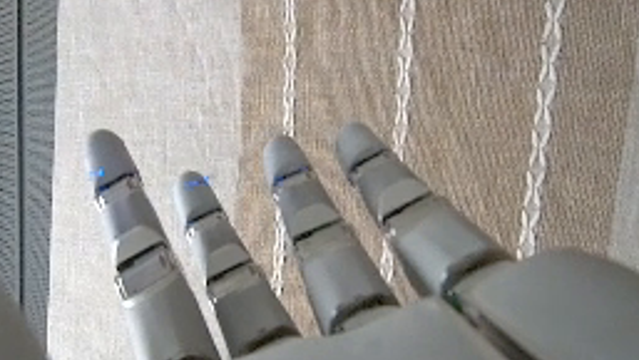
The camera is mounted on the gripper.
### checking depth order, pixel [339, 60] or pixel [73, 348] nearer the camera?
pixel [339, 60]

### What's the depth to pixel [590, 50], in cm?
approximately 47.3 cm

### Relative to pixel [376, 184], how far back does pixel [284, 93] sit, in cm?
approximately 39.6 cm

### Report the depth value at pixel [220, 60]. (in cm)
approximately 57.5 cm

